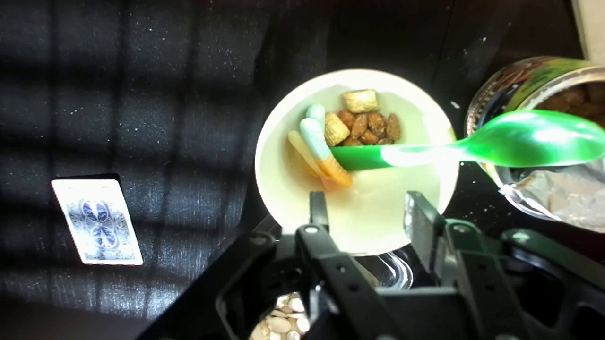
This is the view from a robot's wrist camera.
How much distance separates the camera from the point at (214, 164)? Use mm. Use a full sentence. In camera coordinates, the point at (214, 164) has a depth of 280 mm.
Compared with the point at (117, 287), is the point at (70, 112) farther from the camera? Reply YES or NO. NO
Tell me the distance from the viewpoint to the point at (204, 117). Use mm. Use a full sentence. The camera sees the point at (204, 117) at a depth of 266 mm.
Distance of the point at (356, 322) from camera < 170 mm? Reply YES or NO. YES
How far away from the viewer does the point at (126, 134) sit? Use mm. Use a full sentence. From the lens, the point at (126, 134) is about 279 mm away.
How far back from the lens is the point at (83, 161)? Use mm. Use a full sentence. From where the picture was taken, the point at (83, 161) is about 294 mm away.
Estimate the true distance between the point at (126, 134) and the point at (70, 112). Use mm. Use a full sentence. From the point at (126, 134) to the point at (70, 112) it is 47 mm.
